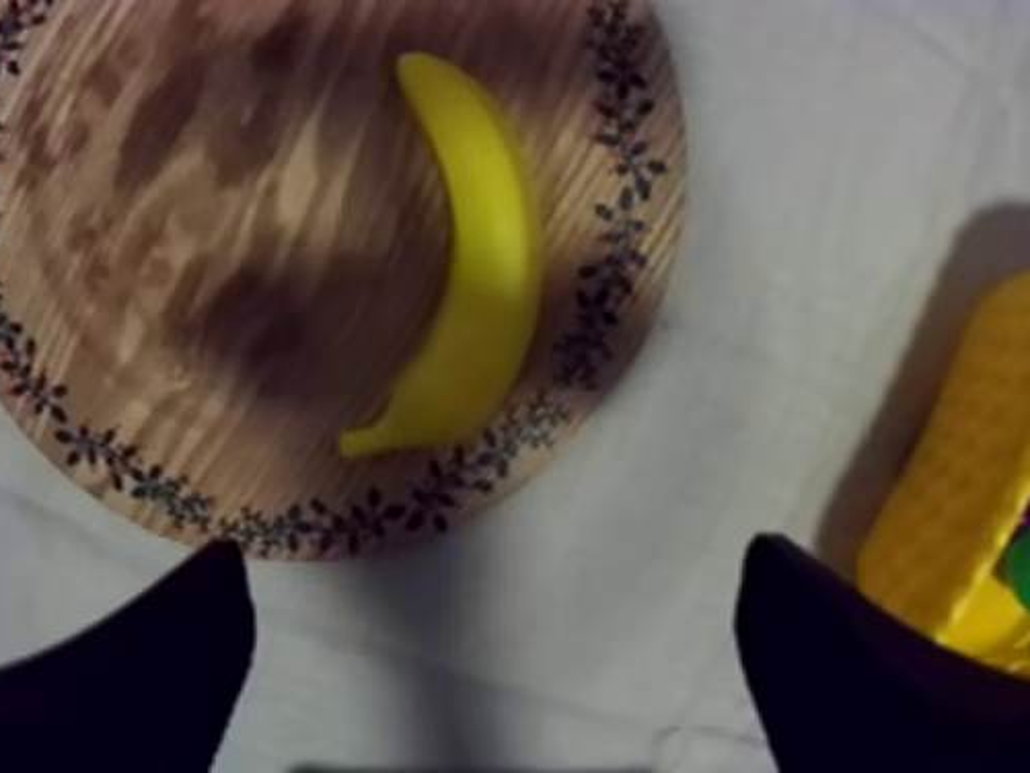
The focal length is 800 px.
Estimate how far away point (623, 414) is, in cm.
31.3
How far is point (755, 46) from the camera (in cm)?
28.6
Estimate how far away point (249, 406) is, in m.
0.30
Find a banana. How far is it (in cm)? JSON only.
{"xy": [453, 385], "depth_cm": 26.8}
